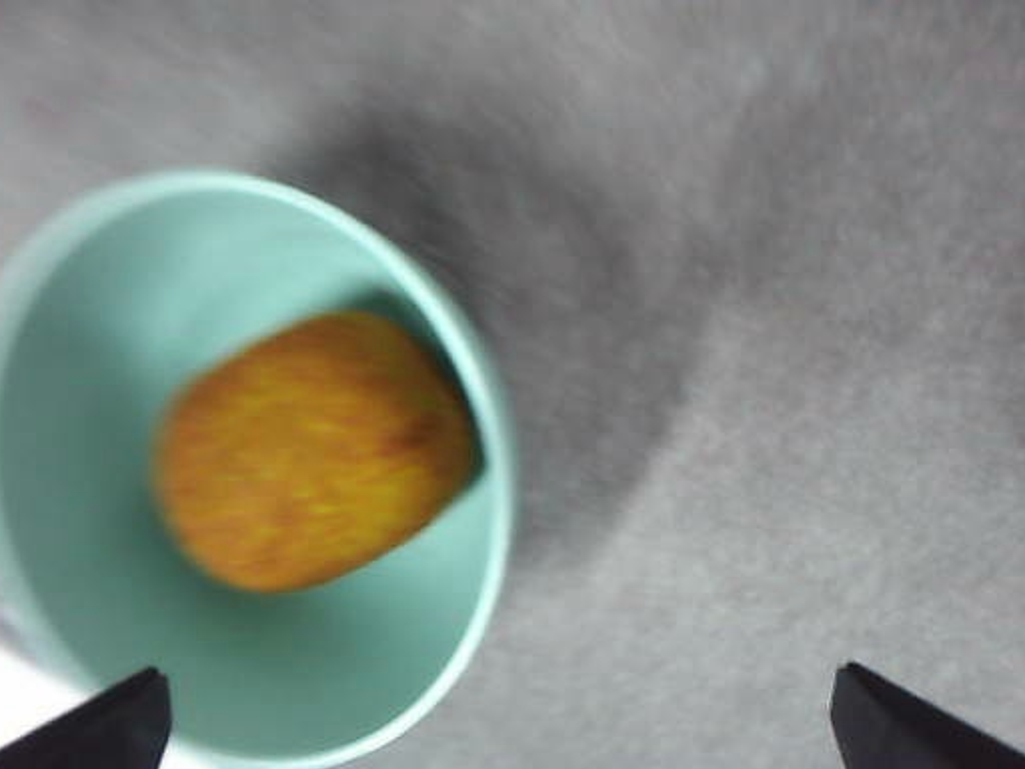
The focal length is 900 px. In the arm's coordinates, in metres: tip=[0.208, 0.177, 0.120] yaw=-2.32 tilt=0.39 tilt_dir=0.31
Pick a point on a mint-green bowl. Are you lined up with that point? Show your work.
Mint-green bowl: at (167, 271)
Spot straight below the gripper: (640, 534)
Offset right in the picture ≈ -0.100 m
Offset up in the picture ≈ 0.060 m
Picture right, in the arm's axes = (cos(yaw), sin(yaw)) = (cos(-2.32), sin(-2.32)) = (-0.681, -0.732)
Picture up, in the arm's axes = (-sin(yaw), cos(yaw)) = (0.732, -0.681)
Move = offset right * picture right + offset up * picture up = -0.100 * (-0.681, -0.732) + 0.060 * (0.732, -0.681) = (0.112, 0.032) m
Target = tip + move = (0.208, 0.177) + (0.112, 0.032) = (0.320, 0.209) m
Distance to move = sqrt(0.112^2 + 0.032^2) = 0.116 m
Lined up (within 0.02 m)? 0.116 >= 0.02, so no
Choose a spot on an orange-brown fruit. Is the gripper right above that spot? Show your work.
Orange-brown fruit: at (321, 445)
Spot straight below the gripper: (640, 534)
Offset right in the picture ≈ -0.059 m
Offset up in the picture ≈ 0.024 m
Picture right, in the arm's axes = (cos(yaw), sin(yaw)) = (cos(-2.32), sin(-2.32)) = (-0.681, -0.732)
Picture up, in the arm's axes = (-sin(yaw), cos(yaw)) = (0.732, -0.681)
Move = offset right * picture right + offset up * picture up = -0.059 * (-0.681, -0.732) + 0.024 * (0.732, -0.681) = (0.058, 0.027) m
Target = tip + move = (0.208, 0.177) + (0.058, 0.027) = (0.266, 0.204) m
Distance to move = sqrt(0.058^2 + 0.027^2) = 0.064 m
Lined up (within 0.02 m)? 0.064 >= 0.02, so no
